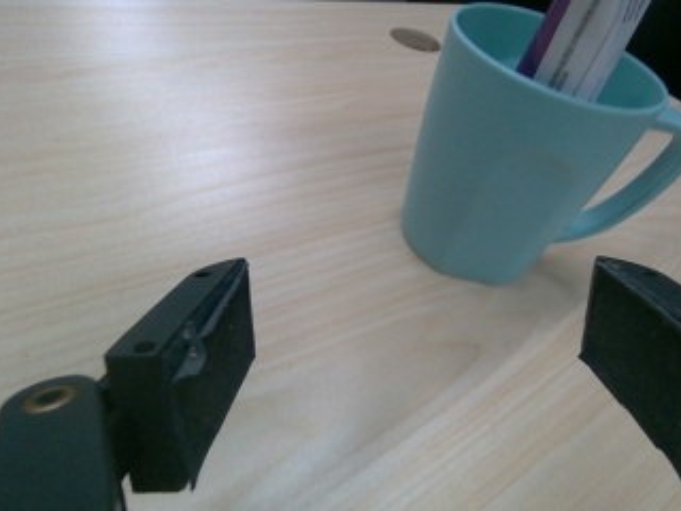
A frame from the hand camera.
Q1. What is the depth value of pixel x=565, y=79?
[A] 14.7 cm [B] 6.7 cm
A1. A

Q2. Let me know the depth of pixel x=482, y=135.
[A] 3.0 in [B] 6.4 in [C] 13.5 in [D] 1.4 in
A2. B

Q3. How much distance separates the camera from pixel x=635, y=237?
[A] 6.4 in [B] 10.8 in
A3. B

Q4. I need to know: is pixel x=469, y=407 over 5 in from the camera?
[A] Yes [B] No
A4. A

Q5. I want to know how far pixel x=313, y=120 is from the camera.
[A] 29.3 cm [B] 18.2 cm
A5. A

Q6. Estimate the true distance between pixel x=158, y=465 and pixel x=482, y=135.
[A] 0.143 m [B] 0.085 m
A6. A

